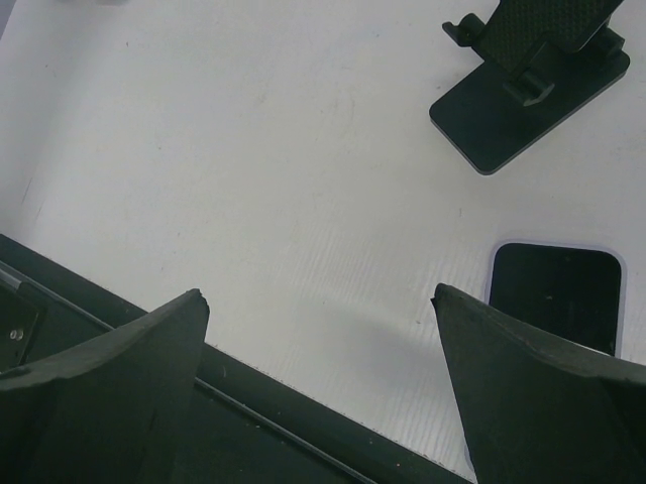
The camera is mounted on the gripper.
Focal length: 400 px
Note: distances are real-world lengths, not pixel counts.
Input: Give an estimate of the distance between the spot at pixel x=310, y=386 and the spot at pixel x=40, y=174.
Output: Roughly 43 centimetres
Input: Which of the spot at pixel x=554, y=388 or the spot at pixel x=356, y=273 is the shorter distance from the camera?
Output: The spot at pixel x=554, y=388
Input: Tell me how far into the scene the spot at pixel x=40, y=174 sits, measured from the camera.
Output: Roughly 48 centimetres
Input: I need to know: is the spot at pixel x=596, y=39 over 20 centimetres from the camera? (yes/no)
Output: Yes
